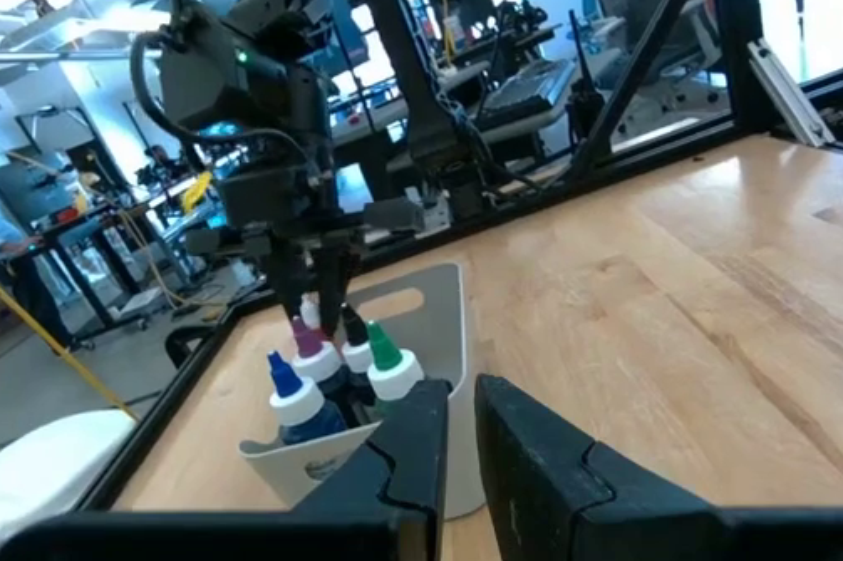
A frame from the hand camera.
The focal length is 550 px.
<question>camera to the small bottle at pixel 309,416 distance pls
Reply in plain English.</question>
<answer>Its depth is about 29 cm.</answer>
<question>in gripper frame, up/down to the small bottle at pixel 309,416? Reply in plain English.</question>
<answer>About 10 cm down.</answer>
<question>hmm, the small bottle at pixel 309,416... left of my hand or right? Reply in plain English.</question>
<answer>Easy: left.</answer>
